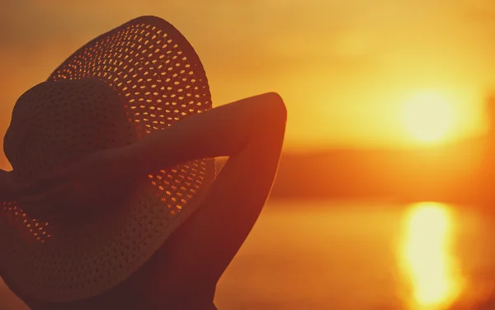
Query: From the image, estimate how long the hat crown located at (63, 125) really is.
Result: 0.6 ft.
